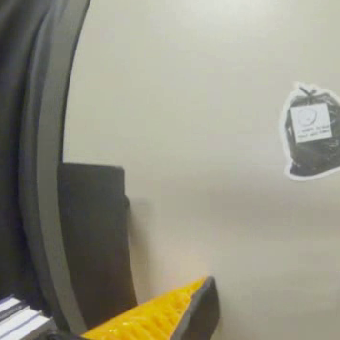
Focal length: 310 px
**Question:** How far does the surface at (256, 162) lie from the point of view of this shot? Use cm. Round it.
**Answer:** 15 cm

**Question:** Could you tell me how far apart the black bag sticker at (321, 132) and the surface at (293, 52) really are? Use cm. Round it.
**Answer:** 5 cm

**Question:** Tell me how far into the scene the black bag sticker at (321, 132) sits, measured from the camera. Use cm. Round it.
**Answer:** 14 cm

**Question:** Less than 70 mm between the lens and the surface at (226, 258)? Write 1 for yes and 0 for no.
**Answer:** 0

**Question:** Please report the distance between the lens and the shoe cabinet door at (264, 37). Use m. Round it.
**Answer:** 0.15 m

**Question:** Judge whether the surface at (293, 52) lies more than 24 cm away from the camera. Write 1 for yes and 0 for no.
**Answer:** 0

